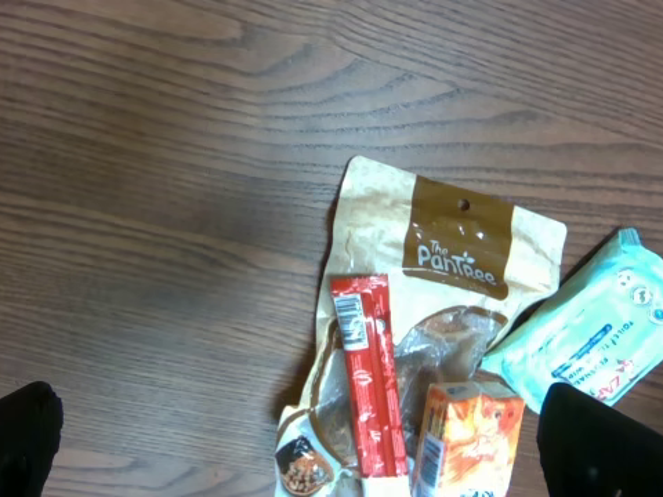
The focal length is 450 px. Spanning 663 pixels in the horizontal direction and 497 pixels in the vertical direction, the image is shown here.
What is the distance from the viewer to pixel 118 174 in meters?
0.248

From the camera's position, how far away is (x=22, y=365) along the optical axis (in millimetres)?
262

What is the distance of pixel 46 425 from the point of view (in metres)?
0.076

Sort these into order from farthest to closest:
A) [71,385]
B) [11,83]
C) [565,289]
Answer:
[565,289], [71,385], [11,83]

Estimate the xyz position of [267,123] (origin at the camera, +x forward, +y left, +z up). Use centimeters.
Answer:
(25.8, 3.8, 7.2)

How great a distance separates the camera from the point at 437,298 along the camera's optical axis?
275 mm

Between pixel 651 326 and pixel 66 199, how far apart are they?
1.208 feet

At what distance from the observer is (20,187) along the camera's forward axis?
0.239m

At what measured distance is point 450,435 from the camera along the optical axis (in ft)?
0.832

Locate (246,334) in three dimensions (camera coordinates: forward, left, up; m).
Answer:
(0.285, 0.055, -0.056)

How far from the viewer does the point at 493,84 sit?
28.0 cm

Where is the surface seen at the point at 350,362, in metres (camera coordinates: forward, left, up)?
(0.266, -0.010, -0.067)

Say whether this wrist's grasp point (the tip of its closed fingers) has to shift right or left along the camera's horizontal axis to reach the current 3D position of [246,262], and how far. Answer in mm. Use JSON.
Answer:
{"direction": "left", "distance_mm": 44}

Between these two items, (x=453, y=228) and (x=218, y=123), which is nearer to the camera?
(x=218, y=123)

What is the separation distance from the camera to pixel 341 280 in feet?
0.865

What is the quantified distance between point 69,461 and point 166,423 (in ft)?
0.226

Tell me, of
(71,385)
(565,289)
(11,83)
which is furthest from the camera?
(565,289)

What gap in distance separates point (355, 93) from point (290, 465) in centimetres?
23.2

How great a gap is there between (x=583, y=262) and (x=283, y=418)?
22.8cm

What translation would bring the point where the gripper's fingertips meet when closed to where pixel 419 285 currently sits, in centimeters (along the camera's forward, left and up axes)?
(17.4, -6.0, 1.3)

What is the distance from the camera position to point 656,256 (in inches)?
12.06

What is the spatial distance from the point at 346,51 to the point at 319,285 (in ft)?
0.460

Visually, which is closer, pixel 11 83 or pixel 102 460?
pixel 11 83

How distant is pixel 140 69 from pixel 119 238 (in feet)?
0.316

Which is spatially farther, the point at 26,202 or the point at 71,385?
the point at 71,385

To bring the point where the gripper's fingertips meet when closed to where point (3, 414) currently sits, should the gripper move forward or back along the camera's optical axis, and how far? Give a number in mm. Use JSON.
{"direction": "back", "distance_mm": 25}

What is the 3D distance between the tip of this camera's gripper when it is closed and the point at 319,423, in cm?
20.8
